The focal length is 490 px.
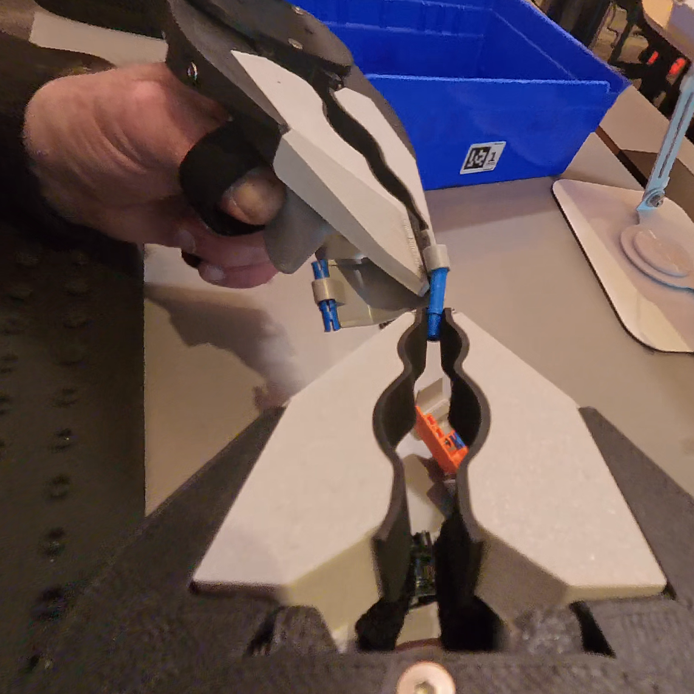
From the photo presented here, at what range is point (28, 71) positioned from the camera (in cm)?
26.6

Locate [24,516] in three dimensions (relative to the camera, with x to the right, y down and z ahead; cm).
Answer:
(-11.8, 6.5, 20.9)

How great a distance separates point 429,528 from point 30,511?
0.17 metres

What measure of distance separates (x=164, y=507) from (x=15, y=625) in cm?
15.2

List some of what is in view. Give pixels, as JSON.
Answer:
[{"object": "blue bin", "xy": [454, 77]}]

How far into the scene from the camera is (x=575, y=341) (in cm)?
34.2

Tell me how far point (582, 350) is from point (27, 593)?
33.1 cm

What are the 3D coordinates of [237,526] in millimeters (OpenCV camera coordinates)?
(-15, 26, 74)

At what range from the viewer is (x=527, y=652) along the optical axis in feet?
0.18

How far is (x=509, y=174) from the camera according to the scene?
459 mm

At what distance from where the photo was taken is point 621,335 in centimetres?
35.4

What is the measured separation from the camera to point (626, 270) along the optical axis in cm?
40.2

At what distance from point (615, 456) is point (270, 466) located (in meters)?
0.06

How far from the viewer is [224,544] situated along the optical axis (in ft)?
0.23

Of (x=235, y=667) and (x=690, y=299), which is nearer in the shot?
(x=235, y=667)

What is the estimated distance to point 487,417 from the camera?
0.289 feet
